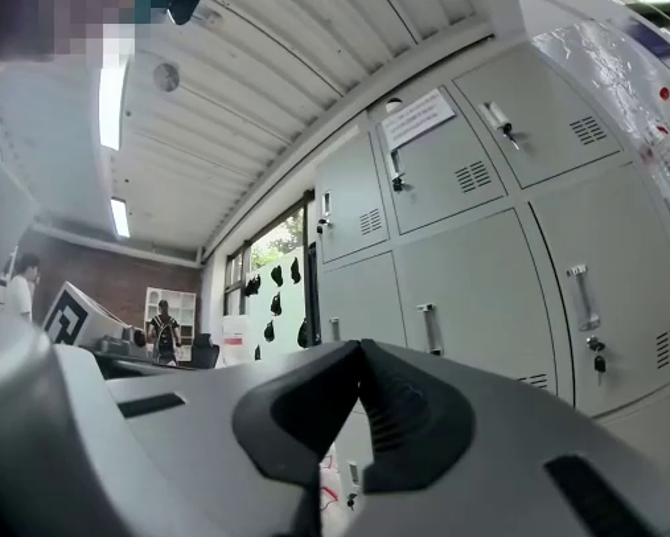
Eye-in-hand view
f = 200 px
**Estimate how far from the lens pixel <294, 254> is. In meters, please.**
2.190

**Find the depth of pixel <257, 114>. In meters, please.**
1.436

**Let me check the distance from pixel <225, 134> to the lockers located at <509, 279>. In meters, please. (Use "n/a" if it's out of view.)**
2.315

